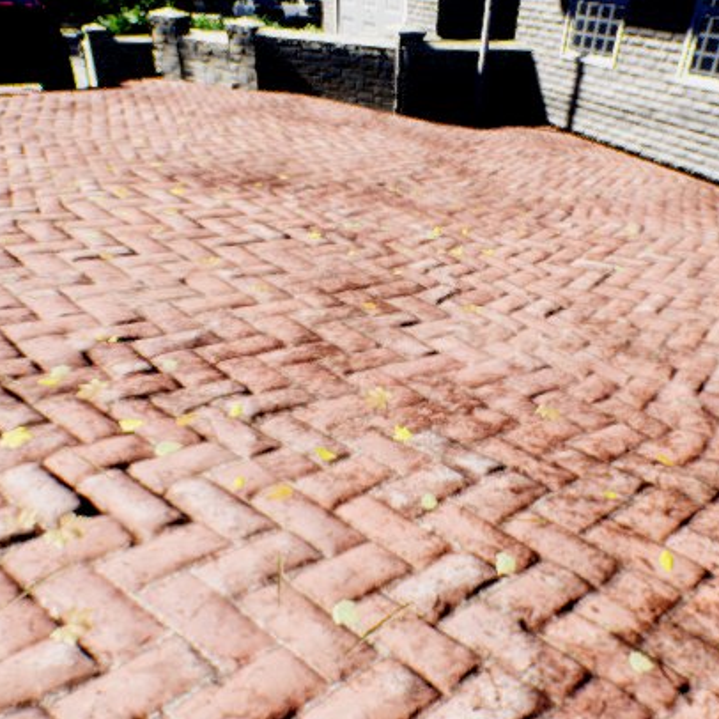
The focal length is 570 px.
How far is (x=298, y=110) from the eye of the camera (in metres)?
7.24

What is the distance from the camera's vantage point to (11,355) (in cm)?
295

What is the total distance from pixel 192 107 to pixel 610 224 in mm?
5329

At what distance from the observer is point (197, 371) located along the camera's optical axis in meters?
2.93

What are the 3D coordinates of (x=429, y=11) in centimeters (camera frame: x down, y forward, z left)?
(-670, 1012, -134)

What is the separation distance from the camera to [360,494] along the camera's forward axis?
7.77 feet

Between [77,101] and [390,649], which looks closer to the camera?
[390,649]

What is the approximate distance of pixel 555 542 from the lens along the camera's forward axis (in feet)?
7.30

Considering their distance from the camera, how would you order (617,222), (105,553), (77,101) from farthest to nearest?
(77,101)
(617,222)
(105,553)

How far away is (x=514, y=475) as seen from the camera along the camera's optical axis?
249 cm

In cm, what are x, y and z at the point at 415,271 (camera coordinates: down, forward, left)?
(-63, 393, -40)

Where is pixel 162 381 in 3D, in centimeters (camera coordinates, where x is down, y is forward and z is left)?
(9, 285, 93)

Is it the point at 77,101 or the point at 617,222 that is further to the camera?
the point at 77,101

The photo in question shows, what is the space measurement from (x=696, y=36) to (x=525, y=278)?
4603 millimetres

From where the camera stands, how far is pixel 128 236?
4.02 metres

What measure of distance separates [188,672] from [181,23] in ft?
29.4

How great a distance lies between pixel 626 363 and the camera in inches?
127

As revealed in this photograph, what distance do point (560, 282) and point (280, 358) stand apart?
7.18ft

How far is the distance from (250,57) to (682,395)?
24.2 feet

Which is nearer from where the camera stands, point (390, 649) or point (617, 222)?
point (390, 649)

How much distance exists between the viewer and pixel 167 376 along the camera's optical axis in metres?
2.89

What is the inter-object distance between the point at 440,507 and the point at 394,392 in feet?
2.35

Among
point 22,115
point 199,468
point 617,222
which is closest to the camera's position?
point 199,468
